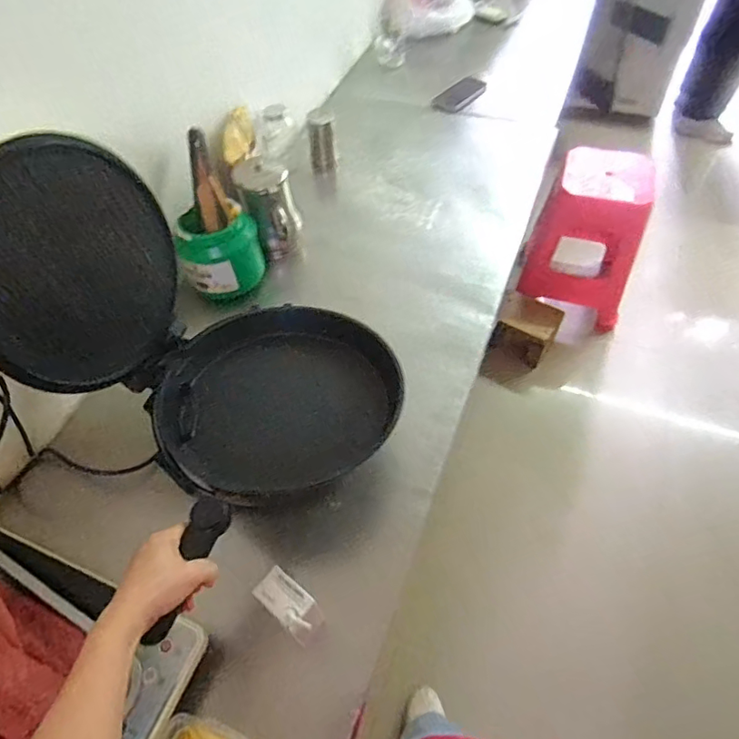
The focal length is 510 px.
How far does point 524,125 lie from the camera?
134.7cm

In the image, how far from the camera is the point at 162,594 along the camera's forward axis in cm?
45.8

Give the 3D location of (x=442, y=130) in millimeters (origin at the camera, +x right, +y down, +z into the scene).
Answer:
(193, -631, 1371)

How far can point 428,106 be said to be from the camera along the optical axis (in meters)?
1.417

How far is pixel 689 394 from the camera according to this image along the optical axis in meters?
1.920

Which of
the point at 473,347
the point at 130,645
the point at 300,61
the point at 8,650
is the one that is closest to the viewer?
the point at 130,645

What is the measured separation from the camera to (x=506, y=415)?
1.865 m

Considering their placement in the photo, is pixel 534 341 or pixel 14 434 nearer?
pixel 14 434

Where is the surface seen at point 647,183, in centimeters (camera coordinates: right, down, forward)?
(88.6, -59.0, 166.3)

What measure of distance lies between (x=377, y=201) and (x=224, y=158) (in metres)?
0.342

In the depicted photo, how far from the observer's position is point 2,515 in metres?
0.759

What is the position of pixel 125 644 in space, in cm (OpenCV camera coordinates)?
(-19.9, 22.4, 41.1)

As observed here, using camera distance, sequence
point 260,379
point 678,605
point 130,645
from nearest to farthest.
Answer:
1. point 130,645
2. point 260,379
3. point 678,605

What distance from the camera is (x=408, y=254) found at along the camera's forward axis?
1053 mm

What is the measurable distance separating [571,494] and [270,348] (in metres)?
1.497

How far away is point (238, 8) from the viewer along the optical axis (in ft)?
3.794

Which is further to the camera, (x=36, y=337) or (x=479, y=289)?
(x=479, y=289)

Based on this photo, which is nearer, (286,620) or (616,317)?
(286,620)

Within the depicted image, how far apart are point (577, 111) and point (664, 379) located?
1413 millimetres

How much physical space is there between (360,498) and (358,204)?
71.6 cm

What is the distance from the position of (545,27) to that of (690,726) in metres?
2.286

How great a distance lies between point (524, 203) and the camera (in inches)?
44.57

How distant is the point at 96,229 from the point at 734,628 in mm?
2103
